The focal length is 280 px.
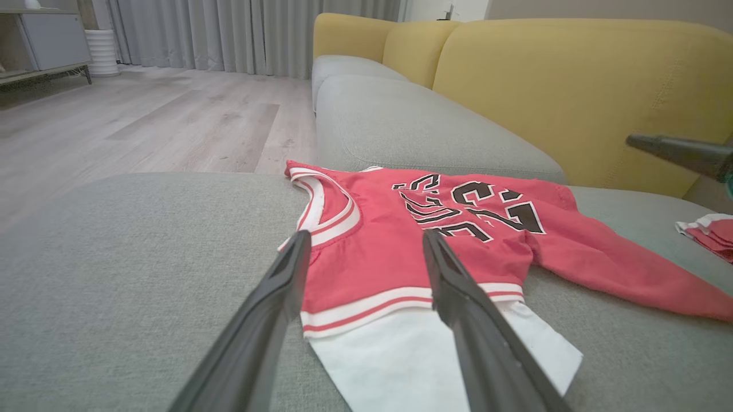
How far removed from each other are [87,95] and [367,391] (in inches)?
104.34

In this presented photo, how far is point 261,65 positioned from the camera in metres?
3.092

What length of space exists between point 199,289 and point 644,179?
2.862ft

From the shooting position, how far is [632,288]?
222mm

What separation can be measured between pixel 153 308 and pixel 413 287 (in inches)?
6.85

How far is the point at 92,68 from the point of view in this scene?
83.87 inches

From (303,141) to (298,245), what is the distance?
1524mm

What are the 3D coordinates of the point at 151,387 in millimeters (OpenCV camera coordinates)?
(-112, 87, 139)

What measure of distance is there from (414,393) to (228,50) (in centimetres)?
370.9

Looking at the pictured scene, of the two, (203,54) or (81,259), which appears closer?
(81,259)

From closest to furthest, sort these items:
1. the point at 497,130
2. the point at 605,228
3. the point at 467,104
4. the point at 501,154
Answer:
the point at 605,228 → the point at 501,154 → the point at 497,130 → the point at 467,104

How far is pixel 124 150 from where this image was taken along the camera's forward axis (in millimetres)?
1177

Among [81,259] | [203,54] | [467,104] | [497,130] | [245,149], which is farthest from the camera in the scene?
[203,54]

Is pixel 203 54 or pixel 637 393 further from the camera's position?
pixel 203 54

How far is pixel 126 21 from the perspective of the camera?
259.7 cm

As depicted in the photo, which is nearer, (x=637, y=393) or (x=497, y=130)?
(x=637, y=393)

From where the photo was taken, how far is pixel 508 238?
0.829 feet

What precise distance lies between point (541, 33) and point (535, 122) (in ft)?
0.908

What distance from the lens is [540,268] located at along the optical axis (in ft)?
0.807

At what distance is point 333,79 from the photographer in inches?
50.65

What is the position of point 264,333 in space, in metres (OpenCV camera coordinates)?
(-0.025, 0.028, 0.067)

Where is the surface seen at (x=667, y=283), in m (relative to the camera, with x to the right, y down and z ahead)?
(0.253, 0.054, 0.223)

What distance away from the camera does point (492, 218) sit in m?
0.298
